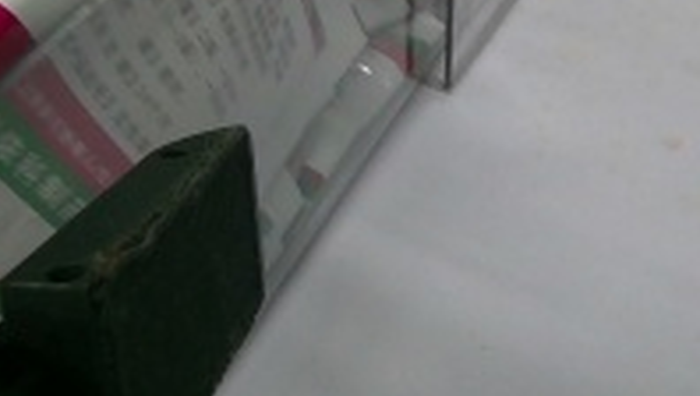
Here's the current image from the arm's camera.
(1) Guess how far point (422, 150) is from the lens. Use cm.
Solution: 20.9 centimeters
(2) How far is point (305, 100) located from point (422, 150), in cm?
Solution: 5.9 centimeters
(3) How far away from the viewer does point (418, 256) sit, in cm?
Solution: 19.0 centimeters
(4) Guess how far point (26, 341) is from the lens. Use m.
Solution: 0.069 meters
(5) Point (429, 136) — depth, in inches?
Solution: 8.4 inches
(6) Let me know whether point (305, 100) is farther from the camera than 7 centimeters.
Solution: Yes
